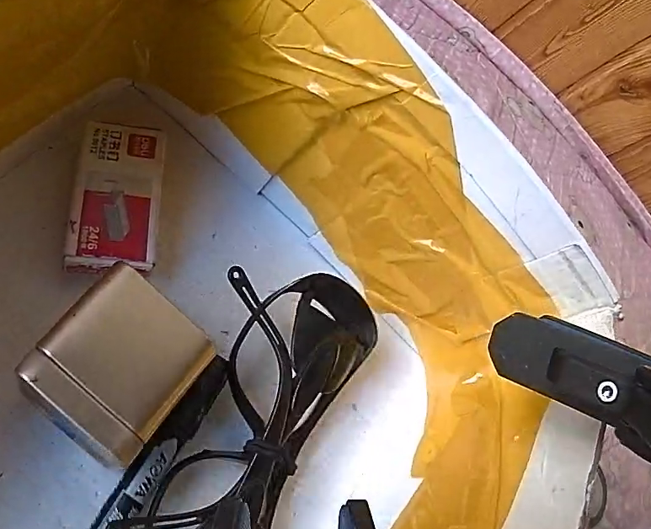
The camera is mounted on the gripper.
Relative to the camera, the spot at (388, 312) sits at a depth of 0.264 meters.
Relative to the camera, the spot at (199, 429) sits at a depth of 0.193 meters.
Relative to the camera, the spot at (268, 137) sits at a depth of 0.228 meters.
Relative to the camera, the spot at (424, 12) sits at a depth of 0.431 meters.
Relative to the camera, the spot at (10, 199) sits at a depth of 0.189 meters.
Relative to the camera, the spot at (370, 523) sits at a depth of 0.101 meters.
